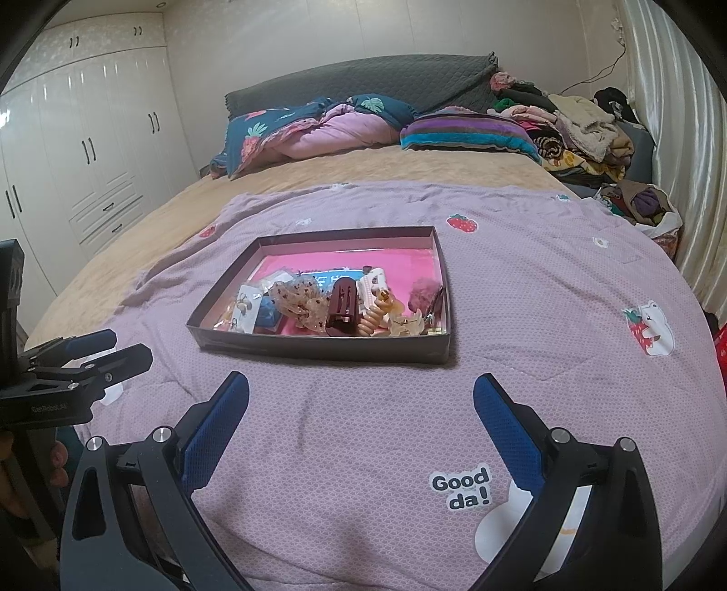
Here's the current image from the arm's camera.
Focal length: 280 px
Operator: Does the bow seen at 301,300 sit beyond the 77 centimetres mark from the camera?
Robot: no
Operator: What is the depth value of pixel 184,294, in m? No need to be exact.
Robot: 0.42 metres
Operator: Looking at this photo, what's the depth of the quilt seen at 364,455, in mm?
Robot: 201 millimetres
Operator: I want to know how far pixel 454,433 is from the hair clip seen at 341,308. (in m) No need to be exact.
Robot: 0.17 metres
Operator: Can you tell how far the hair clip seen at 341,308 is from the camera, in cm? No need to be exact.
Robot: 30 centimetres
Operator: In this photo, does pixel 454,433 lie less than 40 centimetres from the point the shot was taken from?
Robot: yes
